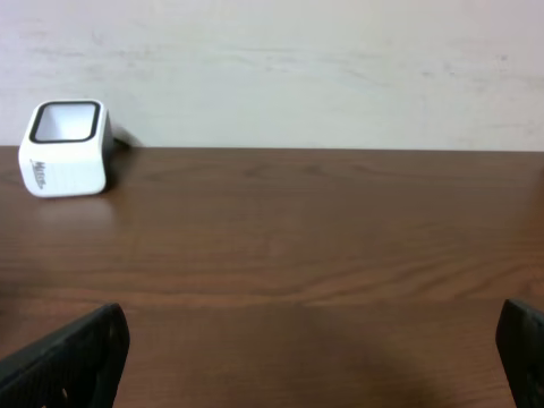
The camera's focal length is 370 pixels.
Operator: How deep is the small white scanner relative to the fingertips, in the gripper's pointing direction in mm?
Robot: 339 mm
Operator: How far should you strafe to line up with the small white scanner in mm?
Robot: 281 mm to the left
